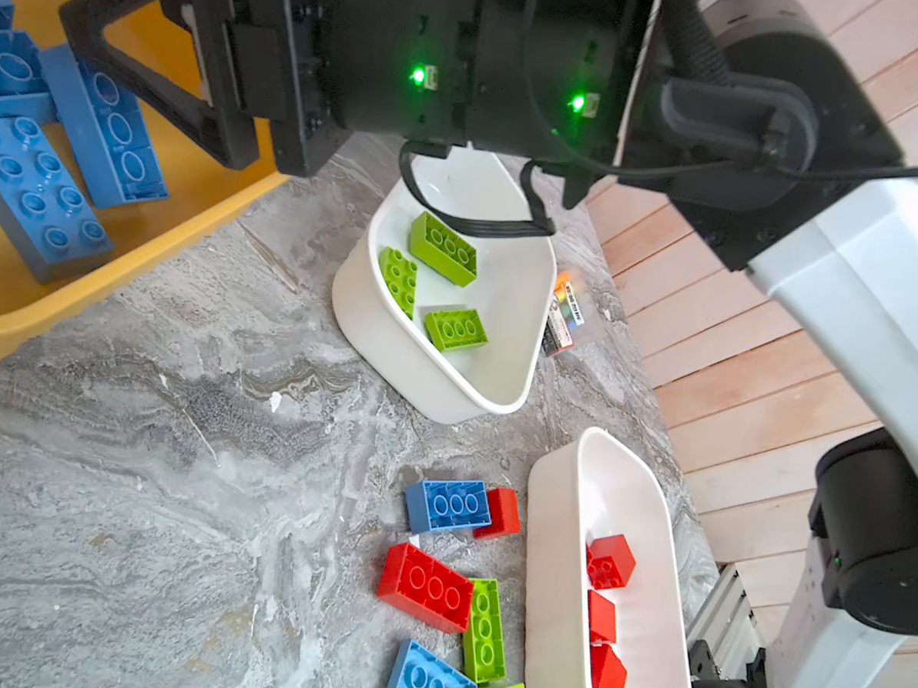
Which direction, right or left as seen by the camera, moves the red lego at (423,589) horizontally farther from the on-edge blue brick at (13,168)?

Right

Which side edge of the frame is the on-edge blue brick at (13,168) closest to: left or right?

Left

